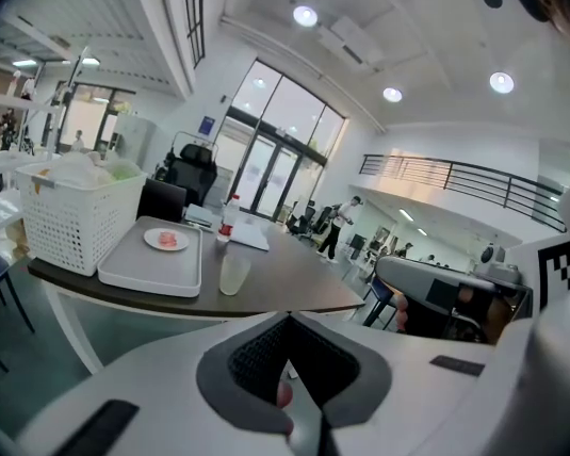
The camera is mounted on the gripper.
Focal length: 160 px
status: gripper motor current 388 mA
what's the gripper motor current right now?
388 mA

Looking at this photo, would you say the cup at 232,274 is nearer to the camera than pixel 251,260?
yes

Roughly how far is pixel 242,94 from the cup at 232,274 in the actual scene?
roughly 16.1 ft

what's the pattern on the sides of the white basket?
rows of small holes

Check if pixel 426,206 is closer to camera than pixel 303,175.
yes

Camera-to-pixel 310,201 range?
roughly 11.0 ft

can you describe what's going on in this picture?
a gripper is in front of a dark-topped table in a bright, high-ceilinged indoor space. on the table there's a white basket, a grey tray with a plate on it, a bottle and a cup. behind it are office chairs, tall glass doors, a railed upper level and a few people.

